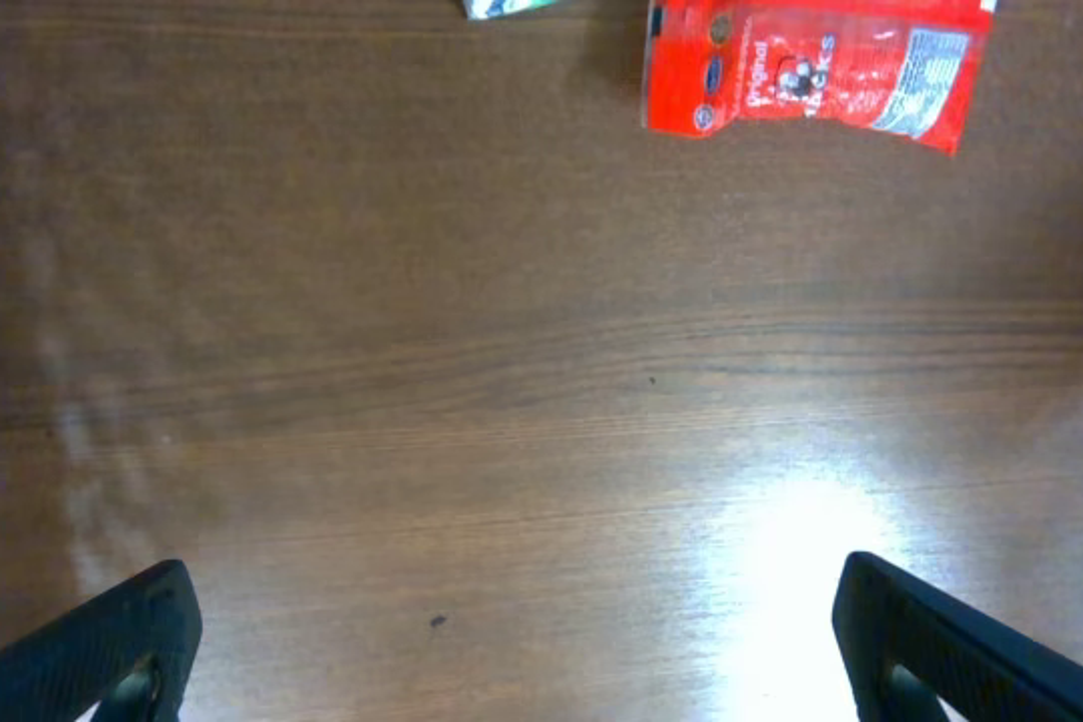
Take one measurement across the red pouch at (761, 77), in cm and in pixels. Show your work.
Real span ≈ 14.0 cm
Edges: (644, 77), (975, 77)
Span in pixels = 975 − 644 = 331 px
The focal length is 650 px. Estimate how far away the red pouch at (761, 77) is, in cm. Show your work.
Depth = focal length × real span ÷ span in pixels = 650 × 14.0 ÷ 331 = 27.5 cm
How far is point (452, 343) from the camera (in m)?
0.31
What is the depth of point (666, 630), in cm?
36.3
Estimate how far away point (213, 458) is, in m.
0.31
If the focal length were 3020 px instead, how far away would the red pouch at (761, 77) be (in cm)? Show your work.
Depth = focal length × real span ÷ span in pixels = 3020 × 14.0 ÷ 331 = 127.7 cm
